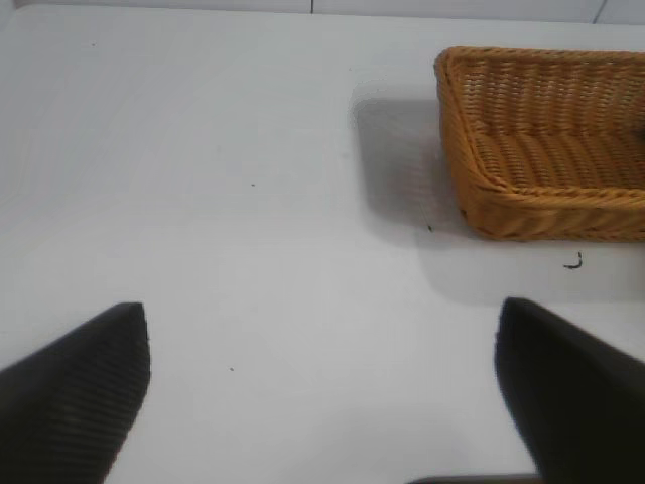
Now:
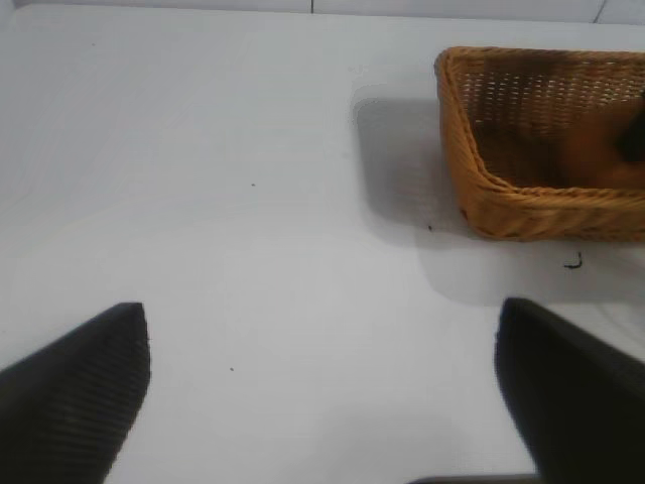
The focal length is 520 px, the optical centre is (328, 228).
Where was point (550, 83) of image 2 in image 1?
[550, 83]
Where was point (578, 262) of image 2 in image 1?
[579, 262]
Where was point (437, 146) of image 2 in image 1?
[437, 147]
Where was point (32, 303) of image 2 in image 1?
[31, 303]
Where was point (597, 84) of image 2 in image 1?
[596, 84]
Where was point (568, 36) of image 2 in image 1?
[568, 37]
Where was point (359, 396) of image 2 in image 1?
[359, 397]
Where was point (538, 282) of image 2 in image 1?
[538, 283]
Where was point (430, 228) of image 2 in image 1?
[430, 228]
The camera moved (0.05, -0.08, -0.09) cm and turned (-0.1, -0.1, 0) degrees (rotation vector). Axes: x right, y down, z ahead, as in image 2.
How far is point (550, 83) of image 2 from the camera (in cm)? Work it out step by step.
Same point in image 1: (550, 83)
Lens distortion: small
With the camera's turn undone = (550, 83) rotated by (0.1, 0.1, 0) degrees = (551, 82)
Disparity in x = 551 - 550 = 1 px, too small to triangulate
Depth by eye: about 51.5 cm
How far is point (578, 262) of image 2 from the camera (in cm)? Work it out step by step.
Same point in image 1: (579, 262)
Lens distortion: small
With the camera's turn undone = (579, 262) rotated by (0.1, 0.1, 0) degrees = (580, 261)
Disparity in x = 580 - 578 = 2 px, too small to triangulate
Depth by eye: about 45.2 cm
